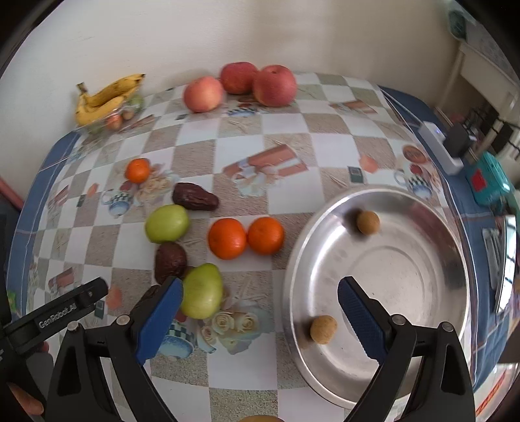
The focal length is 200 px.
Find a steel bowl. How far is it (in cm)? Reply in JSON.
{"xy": [410, 266], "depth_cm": 18.0}
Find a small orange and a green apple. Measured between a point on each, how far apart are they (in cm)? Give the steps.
Small orange: pixel (266, 233), depth ≈ 17.8 cm
Green apple: pixel (203, 284), depth ≈ 16.0 cm
Gap in the image plane ≈ 6.9 cm
Depth gap = 17.8 - 16.0 = 1.8 cm
Distance = √(gap in the image plane² + depth gap²) = √(6.9² + 1.8²) = 7.1 cm
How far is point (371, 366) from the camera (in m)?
0.138
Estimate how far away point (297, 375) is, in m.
0.145
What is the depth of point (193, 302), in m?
0.151
